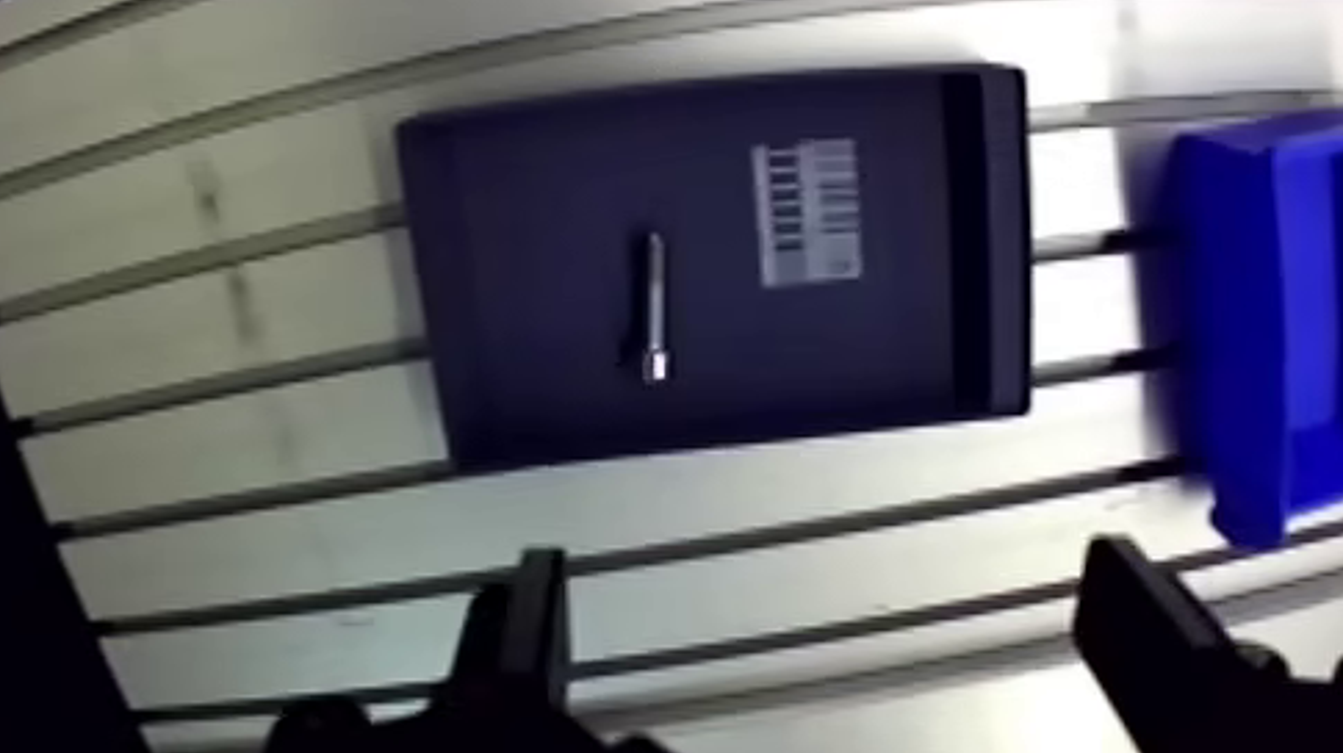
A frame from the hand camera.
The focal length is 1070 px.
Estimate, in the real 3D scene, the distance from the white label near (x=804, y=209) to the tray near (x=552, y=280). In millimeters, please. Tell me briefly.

Straight-line distance, the white label near (x=804, y=209) to the tray near (x=552, y=280): 92 mm.

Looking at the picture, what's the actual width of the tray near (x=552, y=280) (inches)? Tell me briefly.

The estimated width of the tray near (x=552, y=280) is 5 in.

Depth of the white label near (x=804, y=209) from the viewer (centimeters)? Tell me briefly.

Along the camera's viewing axis, the white label near (x=804, y=209) is 36 cm out.

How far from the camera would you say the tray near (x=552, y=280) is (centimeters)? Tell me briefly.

From the viewpoint of this photo, the tray near (x=552, y=280) is 37 cm away.

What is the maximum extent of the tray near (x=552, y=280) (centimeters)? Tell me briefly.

The estimate for the length of the tray near (x=552, y=280) is 21 cm.

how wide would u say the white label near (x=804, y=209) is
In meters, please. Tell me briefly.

Measured across, the white label near (x=804, y=209) comes to 0.04 m.

